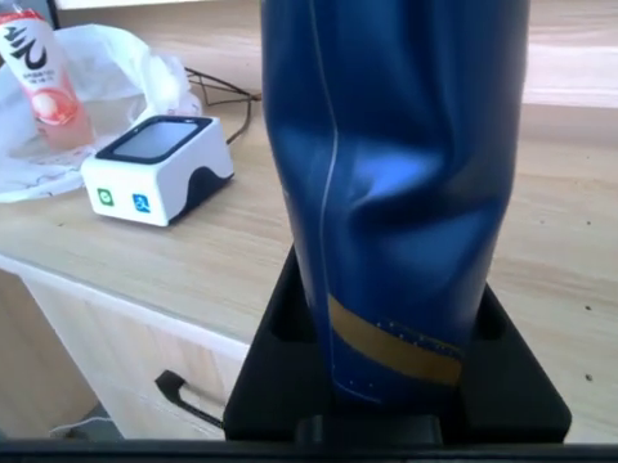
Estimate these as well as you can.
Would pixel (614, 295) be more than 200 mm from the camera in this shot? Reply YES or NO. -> YES
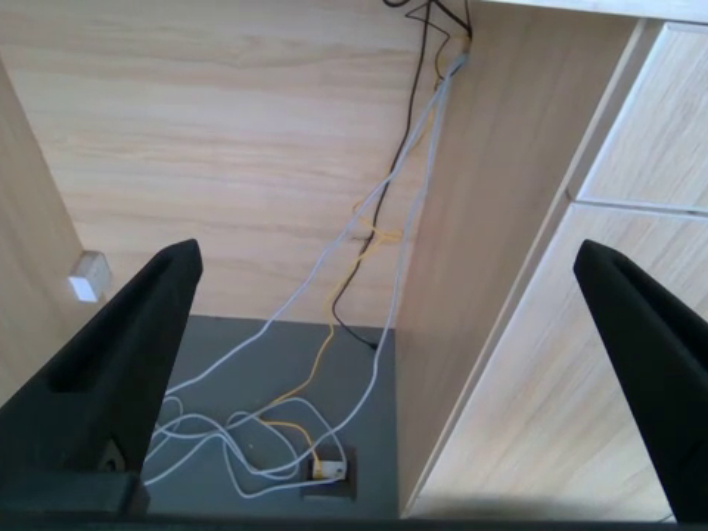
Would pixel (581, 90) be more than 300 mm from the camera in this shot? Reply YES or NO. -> YES
